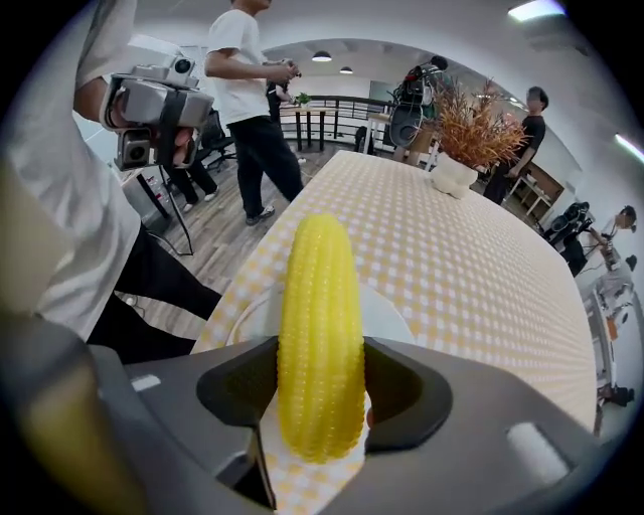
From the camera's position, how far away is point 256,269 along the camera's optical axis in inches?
6.22

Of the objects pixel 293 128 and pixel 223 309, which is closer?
pixel 223 309

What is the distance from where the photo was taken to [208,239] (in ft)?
3.853

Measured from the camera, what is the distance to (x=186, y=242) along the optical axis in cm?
114.6

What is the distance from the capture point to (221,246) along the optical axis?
1132mm

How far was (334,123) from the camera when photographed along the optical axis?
243.0 centimetres

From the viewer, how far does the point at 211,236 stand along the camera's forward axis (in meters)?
1.193

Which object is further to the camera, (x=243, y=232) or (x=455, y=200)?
(x=243, y=232)

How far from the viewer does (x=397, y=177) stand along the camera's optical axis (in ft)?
1.008

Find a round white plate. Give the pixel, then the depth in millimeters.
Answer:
(387, 307), 129 millimeters

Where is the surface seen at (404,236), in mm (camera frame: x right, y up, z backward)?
(115, 33, -194)

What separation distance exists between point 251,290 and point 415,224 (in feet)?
0.791

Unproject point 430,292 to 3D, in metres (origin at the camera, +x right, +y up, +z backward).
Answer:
(0.122, -0.035, -0.147)

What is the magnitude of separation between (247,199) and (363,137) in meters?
2.330

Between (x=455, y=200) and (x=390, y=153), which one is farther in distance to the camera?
(x=390, y=153)

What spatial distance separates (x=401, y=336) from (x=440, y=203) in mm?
290

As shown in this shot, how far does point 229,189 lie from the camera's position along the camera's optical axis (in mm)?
1626

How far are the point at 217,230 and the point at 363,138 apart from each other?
2633 millimetres
